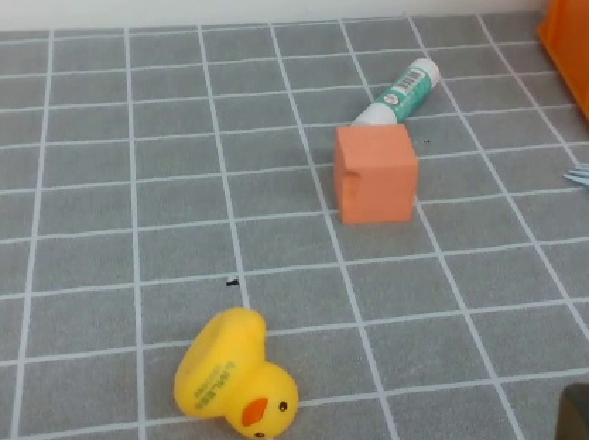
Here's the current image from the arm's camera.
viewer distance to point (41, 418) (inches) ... 13.8
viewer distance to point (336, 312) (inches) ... 15.6
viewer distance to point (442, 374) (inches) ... 14.5
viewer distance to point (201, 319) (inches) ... 15.4
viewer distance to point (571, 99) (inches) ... 21.4
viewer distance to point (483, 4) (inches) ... 25.0
